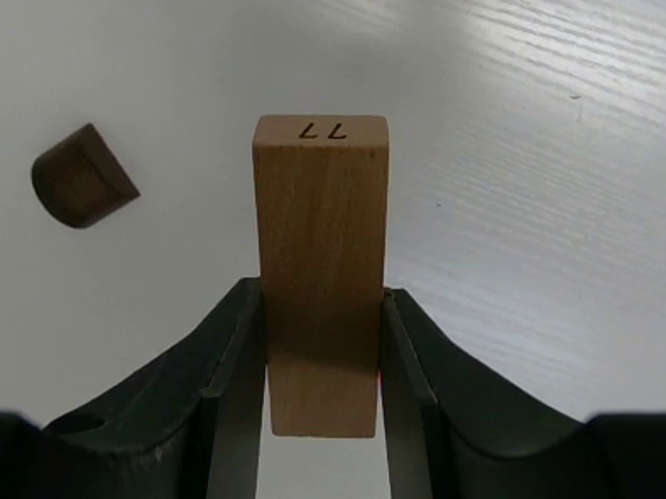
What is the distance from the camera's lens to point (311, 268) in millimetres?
129

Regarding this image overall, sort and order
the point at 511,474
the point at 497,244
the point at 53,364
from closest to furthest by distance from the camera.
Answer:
the point at 511,474 < the point at 497,244 < the point at 53,364

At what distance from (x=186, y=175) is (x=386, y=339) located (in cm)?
16.7

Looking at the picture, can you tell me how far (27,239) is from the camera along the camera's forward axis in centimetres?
28.6

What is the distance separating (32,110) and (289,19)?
0.367 ft

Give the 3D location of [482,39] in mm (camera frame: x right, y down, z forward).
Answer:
(53, -74, 231)

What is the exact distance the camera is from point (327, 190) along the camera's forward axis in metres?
0.12

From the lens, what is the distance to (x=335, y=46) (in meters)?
0.24

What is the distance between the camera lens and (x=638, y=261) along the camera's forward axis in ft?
0.84

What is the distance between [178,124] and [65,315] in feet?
0.35

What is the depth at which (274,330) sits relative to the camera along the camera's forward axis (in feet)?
0.46

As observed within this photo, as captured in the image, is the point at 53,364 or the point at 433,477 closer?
the point at 433,477

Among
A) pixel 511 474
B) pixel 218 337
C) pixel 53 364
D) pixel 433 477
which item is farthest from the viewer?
pixel 53 364

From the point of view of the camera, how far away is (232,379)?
0.09 metres

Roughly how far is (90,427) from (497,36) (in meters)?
0.20

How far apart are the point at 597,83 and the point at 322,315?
6.07 inches

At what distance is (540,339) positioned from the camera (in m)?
0.27

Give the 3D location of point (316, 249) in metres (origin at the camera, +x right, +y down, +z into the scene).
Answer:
(-0.003, 0.000, 0.126)

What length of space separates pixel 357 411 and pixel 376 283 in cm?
3.6

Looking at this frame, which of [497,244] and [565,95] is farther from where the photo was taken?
[497,244]

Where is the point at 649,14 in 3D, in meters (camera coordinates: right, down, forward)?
(0.109, -0.080, 0.221)

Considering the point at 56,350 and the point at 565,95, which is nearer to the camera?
the point at 565,95

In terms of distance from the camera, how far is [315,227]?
0.406 feet
